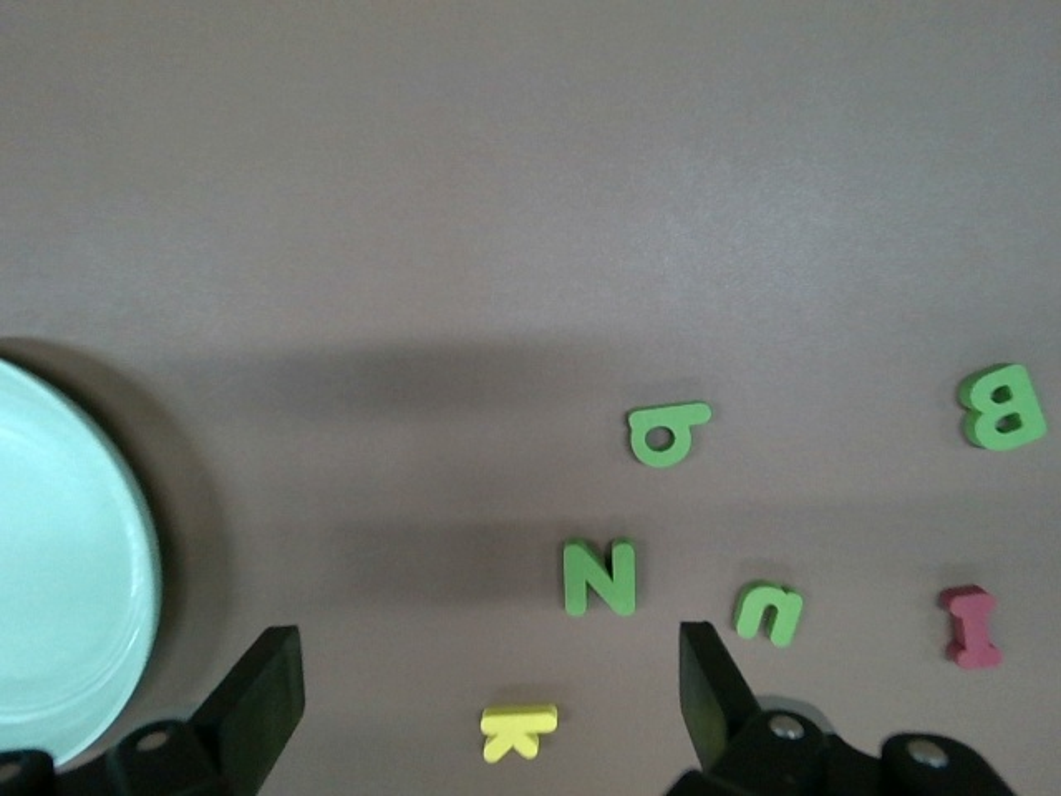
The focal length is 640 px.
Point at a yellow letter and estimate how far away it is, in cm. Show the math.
Pixel: (519, 730)
Edges: (484, 736), (556, 729)
Apparent span = sqrt((556 - 484)**2 + (736 - 729)**2) = 72 px
True span ~ 3.3 cm
Distance = focal length * true span / apparent span = 640 * 3.3 / 72 = 29.3 cm
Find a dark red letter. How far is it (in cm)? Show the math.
Pixel: (968, 624)
Edges: (965, 585), (975, 669)
Apparent span = sqrt((975 - 965)**2 + (669 - 585)**2) = 85 px
True span ~ 3.5 cm
Distance = focal length * true span / apparent span = 640 * 3.5 / 85 = 26.4 cm
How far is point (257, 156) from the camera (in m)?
0.262
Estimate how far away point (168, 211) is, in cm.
26.8
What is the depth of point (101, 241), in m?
0.272
